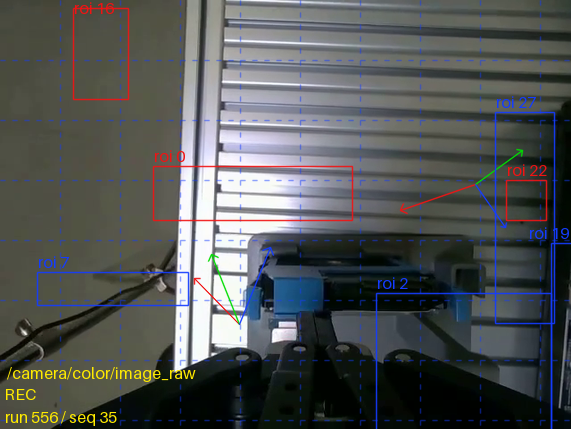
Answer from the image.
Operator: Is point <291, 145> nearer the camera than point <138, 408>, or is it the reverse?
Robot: point <138, 408>
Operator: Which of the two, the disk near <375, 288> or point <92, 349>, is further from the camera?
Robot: point <92, 349>
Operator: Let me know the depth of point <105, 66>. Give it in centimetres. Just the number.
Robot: 116.6
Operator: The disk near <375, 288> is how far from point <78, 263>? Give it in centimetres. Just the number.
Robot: 124.6
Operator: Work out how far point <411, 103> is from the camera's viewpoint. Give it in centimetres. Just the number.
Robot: 33.7
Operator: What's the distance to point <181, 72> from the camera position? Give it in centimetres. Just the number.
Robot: 115.6
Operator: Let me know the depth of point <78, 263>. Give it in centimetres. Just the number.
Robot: 118.6
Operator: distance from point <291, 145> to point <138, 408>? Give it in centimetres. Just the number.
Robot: 28.3
